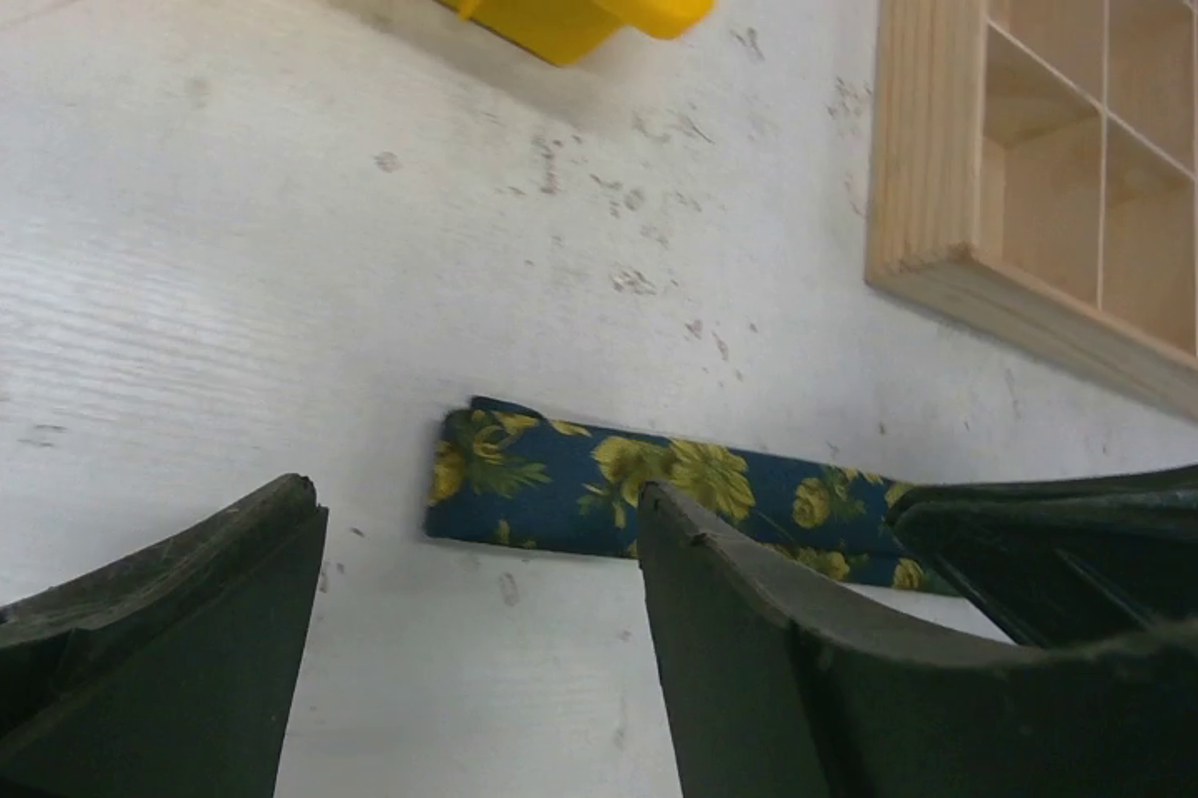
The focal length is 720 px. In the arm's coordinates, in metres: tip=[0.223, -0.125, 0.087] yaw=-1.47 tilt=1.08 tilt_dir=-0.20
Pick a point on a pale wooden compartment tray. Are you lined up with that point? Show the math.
Pale wooden compartment tray: pixel (1040, 149)
Going straight down, the gripper lands at: (355, 490)
Error right in the image: about 0.366 m
Error up in the image: about 0.187 m
Image right, in the arm's axes = (cos(yaw), sin(yaw)) = (cos(-1.47), sin(-1.47)) = (0.101, -0.995)
Image up, in the arm's axes = (-sin(yaw), cos(yaw)) = (0.995, 0.101)
Move = error right * image right + error up * image up = 0.366 * (0.101, -0.995) + 0.187 * (0.995, 0.101) = (0.223, -0.345) m
Goal = tip + move = (0.223, -0.125) + (0.223, -0.345) = (0.446, -0.470) m
Distance to move = sqrt(0.223^2 + (-0.345)^2) = 0.411 m
Lined up (within 0.02 m)? 0.411 >= 0.02, so no
